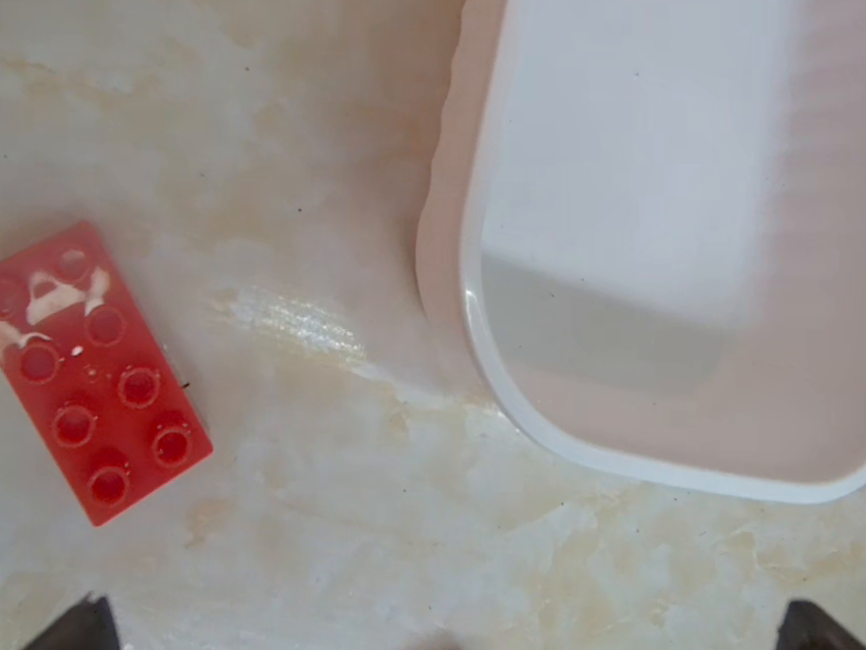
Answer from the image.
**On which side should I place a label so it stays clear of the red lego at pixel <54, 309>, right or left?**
right

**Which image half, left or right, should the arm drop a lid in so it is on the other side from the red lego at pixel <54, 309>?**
right

